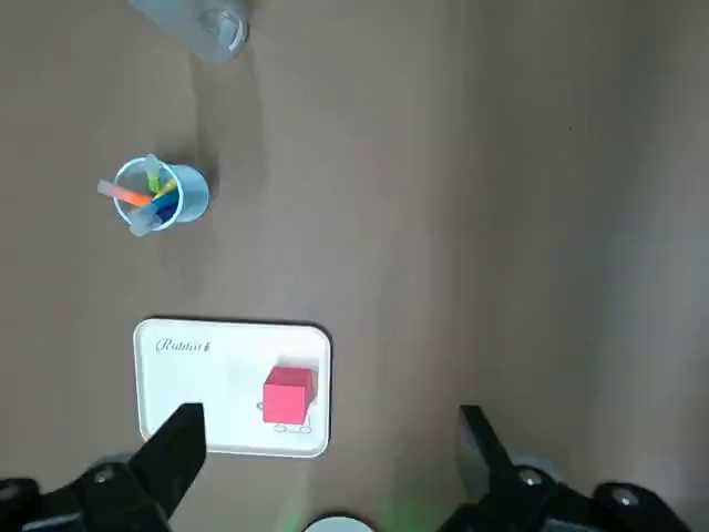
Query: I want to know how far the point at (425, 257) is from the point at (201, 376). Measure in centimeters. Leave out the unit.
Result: 39.7
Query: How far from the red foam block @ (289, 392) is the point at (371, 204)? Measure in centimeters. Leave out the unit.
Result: 29.3
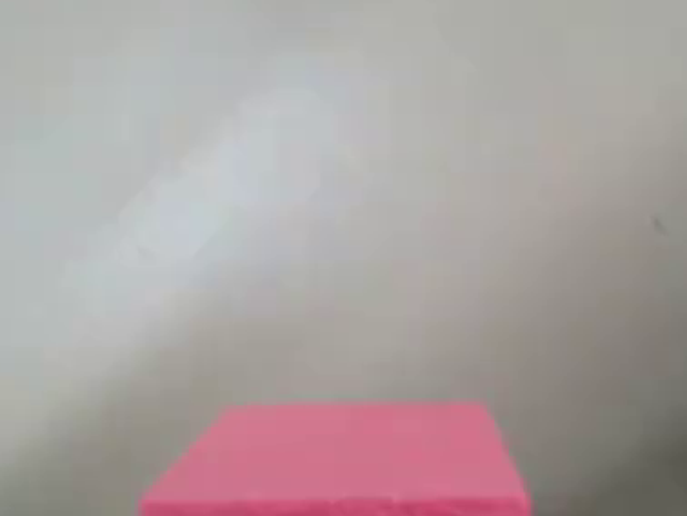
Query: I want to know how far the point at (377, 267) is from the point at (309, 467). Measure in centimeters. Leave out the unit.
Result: 23.8
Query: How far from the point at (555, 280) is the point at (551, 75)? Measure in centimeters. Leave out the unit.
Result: 9.5
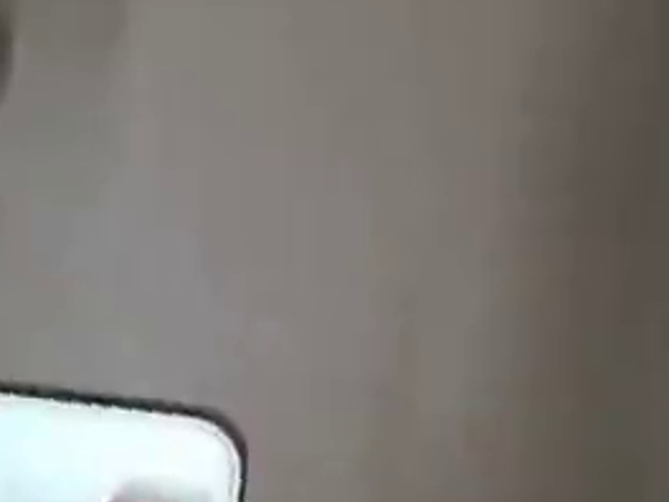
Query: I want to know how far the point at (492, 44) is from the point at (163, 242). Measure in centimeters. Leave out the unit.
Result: 23.8
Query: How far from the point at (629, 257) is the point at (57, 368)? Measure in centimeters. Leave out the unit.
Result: 37.4
